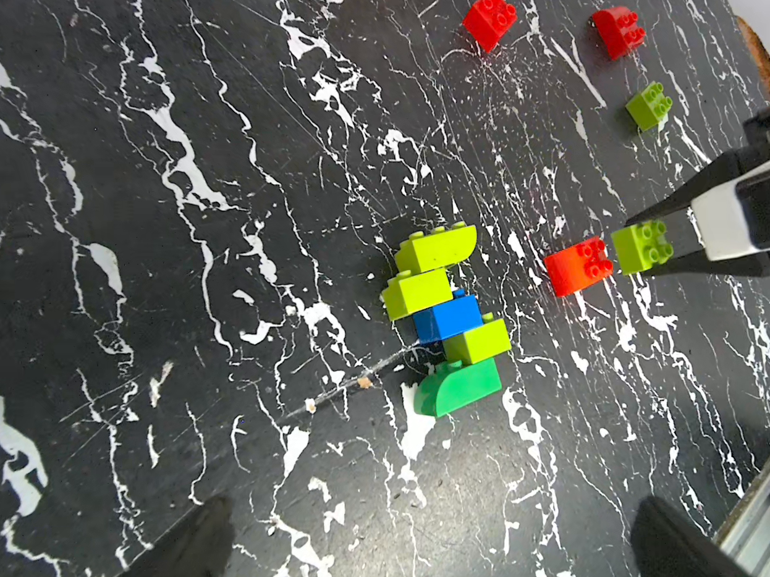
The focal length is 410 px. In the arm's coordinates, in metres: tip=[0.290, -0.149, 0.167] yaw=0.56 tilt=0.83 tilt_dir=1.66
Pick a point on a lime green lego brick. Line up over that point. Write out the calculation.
Lime green lego brick: at (439, 249)
Going straight down, the gripper lands at: (312, 452)
Error right in the picture ≈ 0.060 m
Error up in the picture ≈ 0.107 m
Picture right, in the arm's axes = (cos(yaw), sin(yaw)) = (cos(0.56), sin(0.56)) = (0.847, 0.531)
Picture up, in the arm's axes = (-sin(yaw), cos(yaw)) = (-0.531, 0.847)
Move = error right × picture right + error up × picture up = 0.060 × (0.847, 0.531) + 0.107 × (-0.531, 0.847) = (-0.006, 0.122) m
New position = tip + move = (0.290, -0.149) + (-0.006, 0.122) = (0.284, -0.027) m
Distance to move = √((-0.006)² + 0.122²) = 0.122 m
Lined up before moving (within 0.02 m)? 0.122 ≥ 0.02, so no
